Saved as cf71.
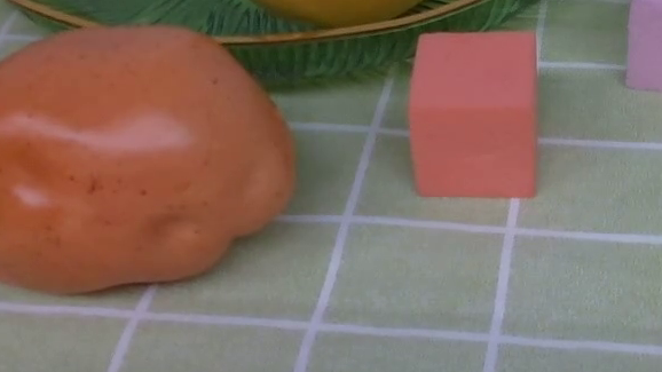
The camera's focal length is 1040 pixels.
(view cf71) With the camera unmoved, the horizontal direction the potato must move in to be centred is right.
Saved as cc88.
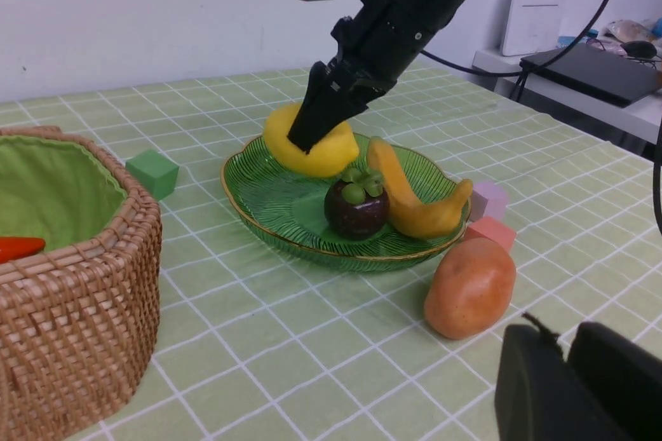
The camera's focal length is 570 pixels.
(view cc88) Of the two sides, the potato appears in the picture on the right.
